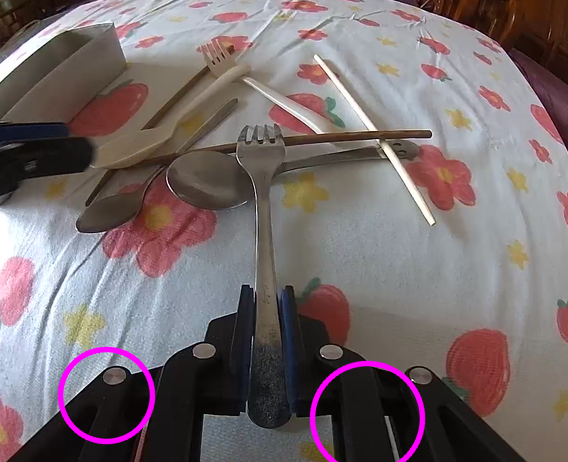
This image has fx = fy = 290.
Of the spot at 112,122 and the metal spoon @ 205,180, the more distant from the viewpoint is the spot at 112,122.
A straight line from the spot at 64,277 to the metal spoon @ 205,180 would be 10.0 cm long.
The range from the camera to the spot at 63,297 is 12.2 cm.
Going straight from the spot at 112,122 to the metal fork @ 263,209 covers 15.4 cm.
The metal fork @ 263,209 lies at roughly 14.4 cm from the camera.
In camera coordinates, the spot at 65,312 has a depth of 11.8 cm.
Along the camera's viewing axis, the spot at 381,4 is 37.2 cm out.
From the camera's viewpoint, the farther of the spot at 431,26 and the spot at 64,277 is the spot at 431,26.
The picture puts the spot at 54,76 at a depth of 15.5 cm.
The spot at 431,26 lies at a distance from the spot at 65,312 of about 56.8 cm.
